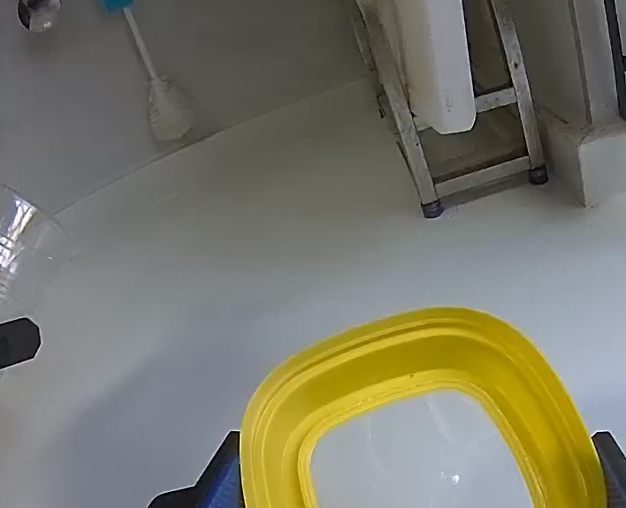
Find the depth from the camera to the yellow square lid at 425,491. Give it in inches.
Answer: It's 7.0 in away.
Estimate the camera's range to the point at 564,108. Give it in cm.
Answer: It's roughly 28.0 cm from the lens.
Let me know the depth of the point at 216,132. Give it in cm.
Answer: I'd estimate 53.4 cm.
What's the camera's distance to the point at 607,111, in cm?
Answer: Approximately 25.8 cm.
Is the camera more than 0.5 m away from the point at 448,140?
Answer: nope
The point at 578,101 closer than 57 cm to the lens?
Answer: yep
